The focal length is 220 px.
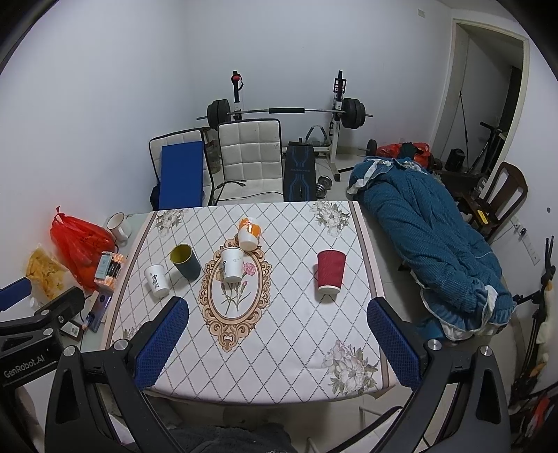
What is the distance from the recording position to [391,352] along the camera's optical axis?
7.7 centimetres

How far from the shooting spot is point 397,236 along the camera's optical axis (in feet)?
4.037

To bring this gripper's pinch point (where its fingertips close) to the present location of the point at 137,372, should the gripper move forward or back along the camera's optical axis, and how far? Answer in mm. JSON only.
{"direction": "back", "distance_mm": 73}

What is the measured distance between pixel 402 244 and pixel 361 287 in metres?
0.803

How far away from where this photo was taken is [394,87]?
164.9cm

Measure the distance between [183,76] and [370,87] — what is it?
1854mm

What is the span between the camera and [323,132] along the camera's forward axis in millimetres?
2124

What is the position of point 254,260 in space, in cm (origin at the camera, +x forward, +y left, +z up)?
(65.5, 6.8, -7.4)

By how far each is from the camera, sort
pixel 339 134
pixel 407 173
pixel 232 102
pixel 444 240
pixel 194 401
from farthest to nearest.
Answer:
pixel 339 134 > pixel 232 102 > pixel 407 173 > pixel 444 240 > pixel 194 401

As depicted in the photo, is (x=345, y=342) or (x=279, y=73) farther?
(x=279, y=73)

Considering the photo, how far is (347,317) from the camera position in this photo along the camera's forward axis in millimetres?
528

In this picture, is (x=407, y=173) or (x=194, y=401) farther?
(x=407, y=173)

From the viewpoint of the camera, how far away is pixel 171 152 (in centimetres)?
115.6

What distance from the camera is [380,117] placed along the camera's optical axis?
1.977 meters

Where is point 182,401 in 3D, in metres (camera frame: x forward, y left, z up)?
(0.428, 0.266, -0.466)

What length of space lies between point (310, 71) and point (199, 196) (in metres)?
1.628

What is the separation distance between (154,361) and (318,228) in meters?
0.695

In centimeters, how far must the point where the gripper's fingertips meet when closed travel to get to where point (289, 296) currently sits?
46.8

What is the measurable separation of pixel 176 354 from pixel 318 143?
2376 mm

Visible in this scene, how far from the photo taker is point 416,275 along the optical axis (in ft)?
3.463

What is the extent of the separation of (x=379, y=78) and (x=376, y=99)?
0.858ft

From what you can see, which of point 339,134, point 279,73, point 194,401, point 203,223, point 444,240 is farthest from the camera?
point 339,134

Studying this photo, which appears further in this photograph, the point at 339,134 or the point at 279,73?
the point at 339,134

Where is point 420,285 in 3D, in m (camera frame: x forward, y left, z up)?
(1.012, -0.828, -0.280)

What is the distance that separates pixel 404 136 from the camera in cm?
214.9

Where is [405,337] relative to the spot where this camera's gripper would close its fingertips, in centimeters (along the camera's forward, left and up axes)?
(-5.9, -5.3, -0.6)

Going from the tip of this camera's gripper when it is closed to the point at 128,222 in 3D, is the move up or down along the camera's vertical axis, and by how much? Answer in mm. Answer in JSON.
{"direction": "up", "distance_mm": 101}
